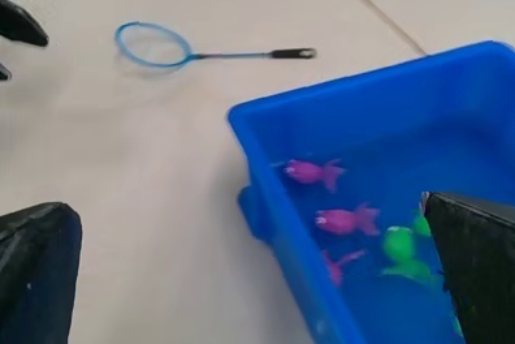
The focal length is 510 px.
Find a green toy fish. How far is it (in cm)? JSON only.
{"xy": [399, 245], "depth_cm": 29.7}
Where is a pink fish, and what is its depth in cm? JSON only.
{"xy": [302, 171], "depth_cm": 33.5}
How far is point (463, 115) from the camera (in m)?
0.356
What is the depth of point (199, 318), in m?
0.304
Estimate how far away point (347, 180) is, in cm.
33.7
